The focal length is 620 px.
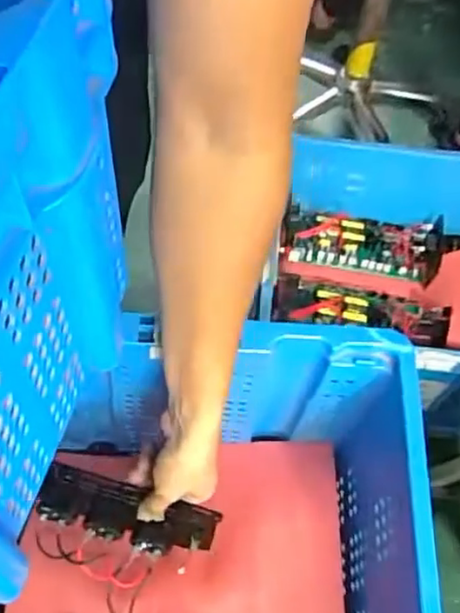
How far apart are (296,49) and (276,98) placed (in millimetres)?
24

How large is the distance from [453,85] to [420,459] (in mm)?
1313

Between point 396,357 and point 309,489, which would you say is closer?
point 396,357

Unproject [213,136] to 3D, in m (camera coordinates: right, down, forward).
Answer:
(-0.011, -0.093, 0.374)

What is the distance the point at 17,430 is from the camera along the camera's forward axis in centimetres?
38.6

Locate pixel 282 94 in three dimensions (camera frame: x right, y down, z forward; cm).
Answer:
(2.6, -10.9, 36.1)

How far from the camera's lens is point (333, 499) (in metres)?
0.629

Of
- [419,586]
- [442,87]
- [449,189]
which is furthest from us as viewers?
[442,87]

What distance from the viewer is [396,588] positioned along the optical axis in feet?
1.574

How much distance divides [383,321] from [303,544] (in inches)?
22.74

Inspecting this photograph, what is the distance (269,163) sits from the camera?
38.4 cm

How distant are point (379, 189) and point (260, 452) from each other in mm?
983

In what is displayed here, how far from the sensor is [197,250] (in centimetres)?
42.1

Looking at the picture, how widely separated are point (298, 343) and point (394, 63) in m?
1.311

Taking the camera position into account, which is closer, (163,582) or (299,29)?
(299,29)

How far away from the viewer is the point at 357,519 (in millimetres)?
604

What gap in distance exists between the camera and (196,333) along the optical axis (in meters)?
0.458

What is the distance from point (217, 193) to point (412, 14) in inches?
59.33

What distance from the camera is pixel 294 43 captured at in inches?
13.68

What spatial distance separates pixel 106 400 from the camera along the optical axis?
0.648m

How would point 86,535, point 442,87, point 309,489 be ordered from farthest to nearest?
point 442,87 → point 309,489 → point 86,535

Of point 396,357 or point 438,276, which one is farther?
point 438,276

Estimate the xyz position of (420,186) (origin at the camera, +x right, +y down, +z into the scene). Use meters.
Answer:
(0.409, -0.247, 1.456)
